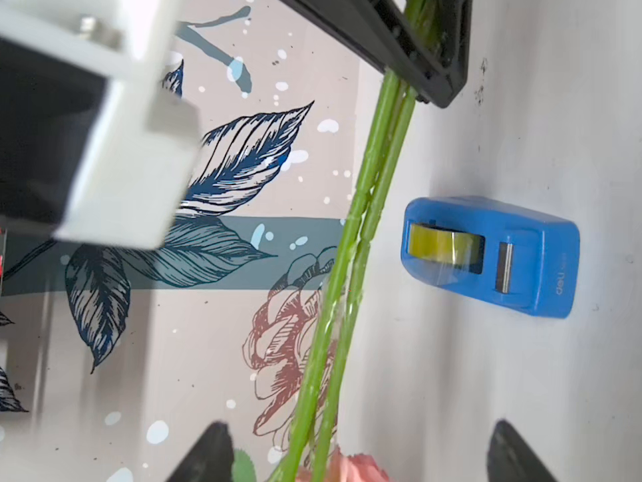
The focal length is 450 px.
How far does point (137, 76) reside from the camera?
0.260 ft

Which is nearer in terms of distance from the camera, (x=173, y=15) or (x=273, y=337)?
(x=173, y=15)

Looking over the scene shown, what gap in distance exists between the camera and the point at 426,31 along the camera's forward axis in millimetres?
141

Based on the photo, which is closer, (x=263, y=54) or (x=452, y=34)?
(x=452, y=34)

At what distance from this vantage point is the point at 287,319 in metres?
0.59

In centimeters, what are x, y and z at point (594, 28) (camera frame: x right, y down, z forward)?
(15.3, -11.1, 22.9)

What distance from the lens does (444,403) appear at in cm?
36.0

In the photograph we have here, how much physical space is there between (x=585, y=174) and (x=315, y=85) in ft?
1.33

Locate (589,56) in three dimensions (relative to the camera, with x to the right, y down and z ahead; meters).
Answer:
(0.151, -0.097, 0.232)

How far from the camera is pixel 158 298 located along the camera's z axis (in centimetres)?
54.7

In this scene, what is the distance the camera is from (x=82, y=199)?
0.276 feet

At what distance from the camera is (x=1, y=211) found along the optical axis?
3.13 inches

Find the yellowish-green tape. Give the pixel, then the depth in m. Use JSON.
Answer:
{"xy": [444, 244], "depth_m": 0.274}

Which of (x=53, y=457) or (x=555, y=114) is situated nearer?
(x=555, y=114)

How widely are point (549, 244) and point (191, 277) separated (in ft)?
1.39

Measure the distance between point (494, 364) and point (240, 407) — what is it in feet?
1.20

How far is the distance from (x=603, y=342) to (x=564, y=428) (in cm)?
5.4

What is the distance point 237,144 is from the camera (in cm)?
55.8
